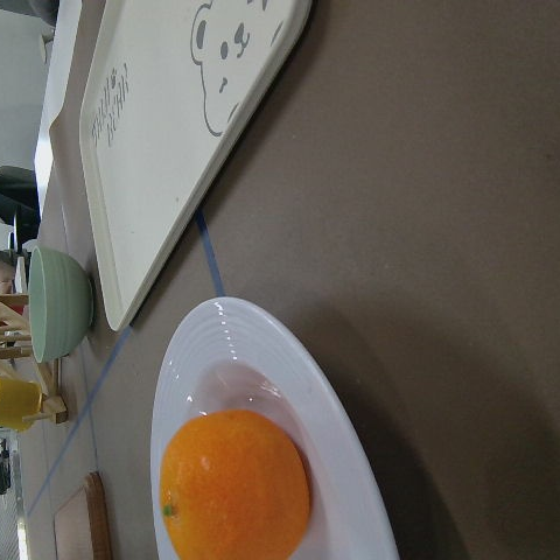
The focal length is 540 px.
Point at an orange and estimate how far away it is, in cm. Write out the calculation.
Location: (235, 487)
Opposite edges: (160, 484), (307, 484)
Size in pixels = 307 - 160 = 147 px
Real size ~ 6.3 cm
Depth = focal length * real size / size in pixels = 540 * 6.3 / 147 = 23.1 cm
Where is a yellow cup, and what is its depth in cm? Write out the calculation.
Location: (4, 399)
Opposite edges: (2, 426), (12, 380)
Size in pixels = sqrt((12 - 2)**2 + (426 - 380)**2) = 47 px
Real size ~ 6.6 cm
Depth = focal length * real size / size in pixels = 540 * 6.6 / 47 = 75.8 cm
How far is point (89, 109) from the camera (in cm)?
58.3
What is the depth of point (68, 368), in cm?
76.7
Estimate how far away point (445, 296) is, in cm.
18.1
